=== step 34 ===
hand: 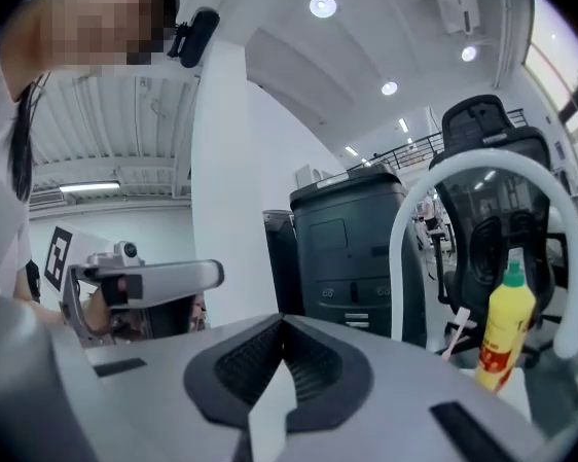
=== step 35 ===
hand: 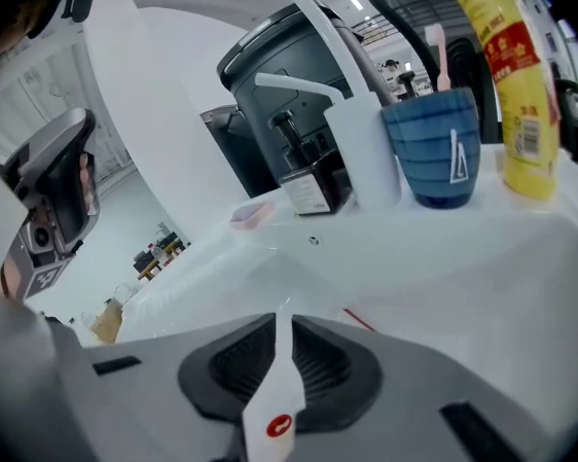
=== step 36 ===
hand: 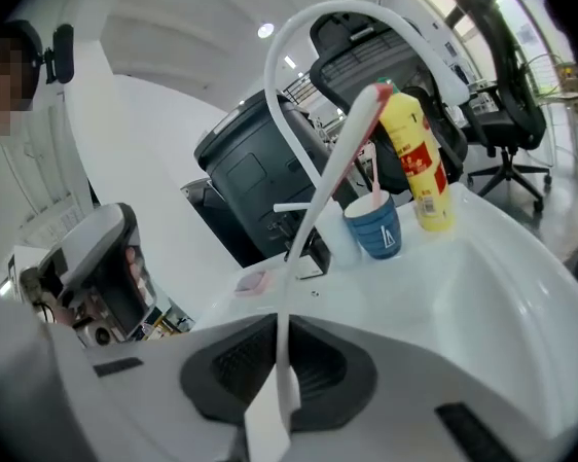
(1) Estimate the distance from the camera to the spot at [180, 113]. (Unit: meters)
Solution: 1.67 m
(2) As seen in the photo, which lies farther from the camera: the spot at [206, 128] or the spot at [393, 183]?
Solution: The spot at [206, 128]
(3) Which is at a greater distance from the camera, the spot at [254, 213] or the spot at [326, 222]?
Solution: The spot at [254, 213]
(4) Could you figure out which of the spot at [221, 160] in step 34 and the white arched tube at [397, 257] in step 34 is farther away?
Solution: The spot at [221, 160] in step 34
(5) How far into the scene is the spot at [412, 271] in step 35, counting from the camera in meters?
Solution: 0.15 m
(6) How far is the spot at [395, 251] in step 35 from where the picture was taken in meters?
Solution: 0.15 m
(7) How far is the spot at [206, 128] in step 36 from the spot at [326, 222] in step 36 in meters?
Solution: 2.66 m
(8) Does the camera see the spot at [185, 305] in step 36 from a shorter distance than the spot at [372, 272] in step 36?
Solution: No
